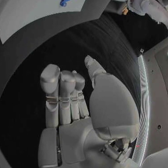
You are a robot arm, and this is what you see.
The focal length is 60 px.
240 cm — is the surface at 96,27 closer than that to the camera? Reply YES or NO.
YES.

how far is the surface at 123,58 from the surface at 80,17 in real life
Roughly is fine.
134 cm.

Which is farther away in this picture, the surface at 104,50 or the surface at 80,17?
The surface at 104,50.

